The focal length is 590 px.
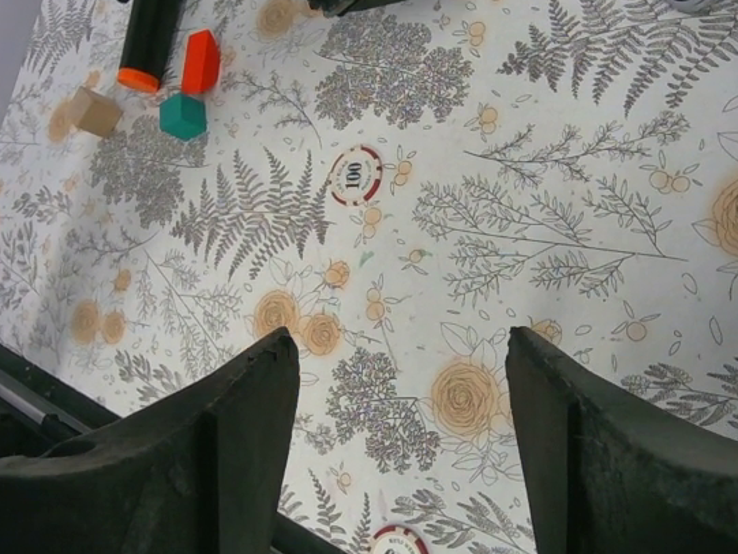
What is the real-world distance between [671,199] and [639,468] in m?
0.26

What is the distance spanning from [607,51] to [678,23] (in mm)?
37

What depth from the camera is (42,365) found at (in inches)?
21.56

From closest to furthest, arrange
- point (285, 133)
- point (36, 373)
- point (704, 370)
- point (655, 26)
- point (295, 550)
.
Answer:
point (704, 370), point (655, 26), point (295, 550), point (285, 133), point (36, 373)

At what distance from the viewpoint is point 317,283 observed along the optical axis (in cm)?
39.3

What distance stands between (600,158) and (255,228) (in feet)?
0.80

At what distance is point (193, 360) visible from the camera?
0.44 metres

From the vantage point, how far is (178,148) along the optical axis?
0.50 meters

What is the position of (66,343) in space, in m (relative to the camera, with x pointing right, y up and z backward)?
(-0.265, -0.058, -0.534)

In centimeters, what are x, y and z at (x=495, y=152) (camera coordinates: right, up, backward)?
(7.4, 7.3, -33.9)

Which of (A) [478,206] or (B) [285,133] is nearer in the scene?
(A) [478,206]

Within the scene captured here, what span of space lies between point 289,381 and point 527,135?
0.24 metres

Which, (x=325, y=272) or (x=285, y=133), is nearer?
(x=325, y=272)

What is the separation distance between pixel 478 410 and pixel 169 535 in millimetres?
264

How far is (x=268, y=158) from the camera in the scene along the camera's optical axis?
438 millimetres

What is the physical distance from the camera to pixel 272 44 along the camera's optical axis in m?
0.46

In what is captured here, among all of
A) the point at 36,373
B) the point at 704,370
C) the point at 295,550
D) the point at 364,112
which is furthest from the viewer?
the point at 36,373

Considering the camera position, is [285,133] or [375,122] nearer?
[375,122]

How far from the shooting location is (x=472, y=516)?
0.31 m

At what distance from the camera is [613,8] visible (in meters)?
0.31

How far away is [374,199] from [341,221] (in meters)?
0.03

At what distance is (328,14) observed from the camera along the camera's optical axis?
0.34 metres

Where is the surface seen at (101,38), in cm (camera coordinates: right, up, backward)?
(-26.4, 23.6, -59.2)
